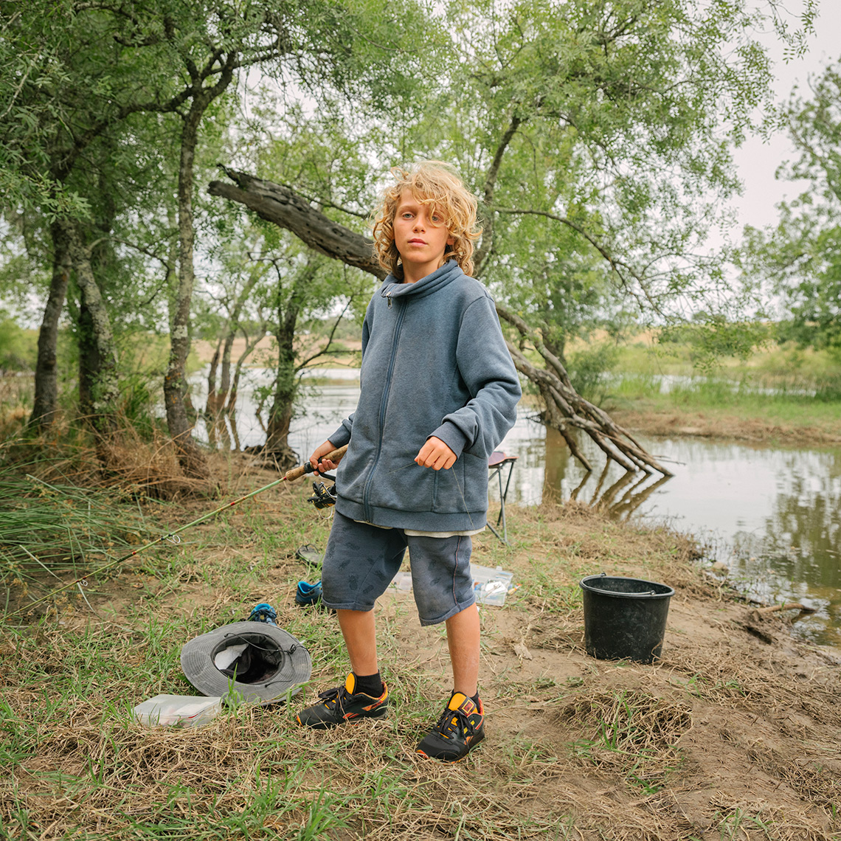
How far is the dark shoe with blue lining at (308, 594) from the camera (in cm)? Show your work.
Endpoints: (296, 593), (322, 593)
Real size ≈ 13.0 cm
Apparent size = 322 − 296 = 26 px
Focal length ≈ 640 px
Distance = focal length × real size / apparent size = 640 × 13.0 / 26 = 320.0 cm
